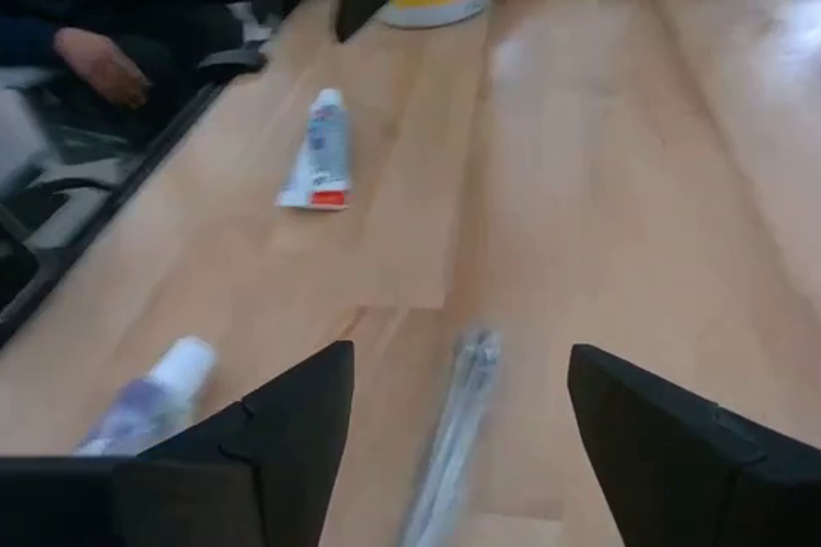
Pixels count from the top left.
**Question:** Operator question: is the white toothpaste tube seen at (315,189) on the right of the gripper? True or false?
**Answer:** false

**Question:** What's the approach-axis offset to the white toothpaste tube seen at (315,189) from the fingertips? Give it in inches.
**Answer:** 6.6

